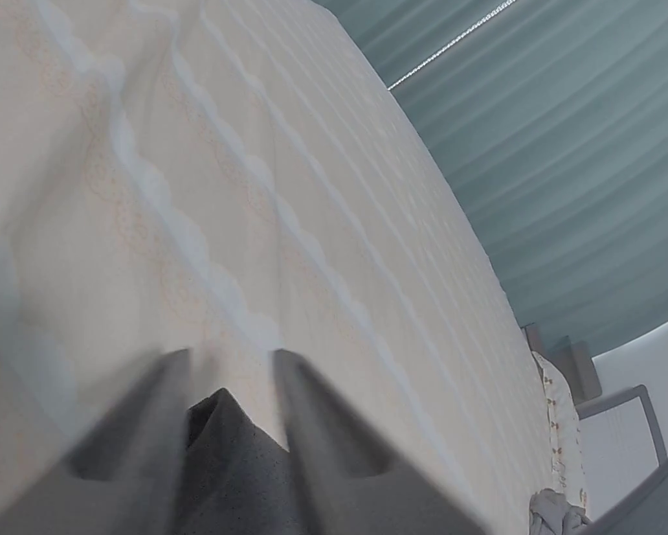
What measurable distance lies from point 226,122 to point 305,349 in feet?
0.45

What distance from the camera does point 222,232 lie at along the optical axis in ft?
0.49

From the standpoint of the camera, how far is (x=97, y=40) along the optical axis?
0.11 m

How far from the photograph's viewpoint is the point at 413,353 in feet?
0.95

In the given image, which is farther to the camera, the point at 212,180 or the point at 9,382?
the point at 212,180

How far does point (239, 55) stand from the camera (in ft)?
0.76

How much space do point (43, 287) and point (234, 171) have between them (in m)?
0.12

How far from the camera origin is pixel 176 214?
128mm

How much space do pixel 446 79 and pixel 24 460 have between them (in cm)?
140.3

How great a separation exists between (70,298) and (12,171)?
46mm

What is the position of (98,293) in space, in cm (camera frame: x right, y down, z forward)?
(-7.2, 1.2, 9.0)

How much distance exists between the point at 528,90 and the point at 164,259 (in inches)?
55.88

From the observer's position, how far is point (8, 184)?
68 millimetres

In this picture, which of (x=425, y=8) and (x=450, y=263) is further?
(x=425, y=8)

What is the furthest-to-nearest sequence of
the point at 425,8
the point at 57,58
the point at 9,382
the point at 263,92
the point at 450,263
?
the point at 425,8 > the point at 450,263 > the point at 263,92 > the point at 57,58 > the point at 9,382

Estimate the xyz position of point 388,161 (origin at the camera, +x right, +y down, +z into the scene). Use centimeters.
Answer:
(8.3, -15.0, 48.8)

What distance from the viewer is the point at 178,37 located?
16.8 cm

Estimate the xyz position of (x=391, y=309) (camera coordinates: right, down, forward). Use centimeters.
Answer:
(4.7, 3.4, 28.5)

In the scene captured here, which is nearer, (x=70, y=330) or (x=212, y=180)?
(x=70, y=330)

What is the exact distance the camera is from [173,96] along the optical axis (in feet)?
0.48

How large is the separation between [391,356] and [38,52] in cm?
27.9

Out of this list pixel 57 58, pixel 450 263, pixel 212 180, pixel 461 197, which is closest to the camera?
pixel 57 58

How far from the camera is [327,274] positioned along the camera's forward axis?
217 mm
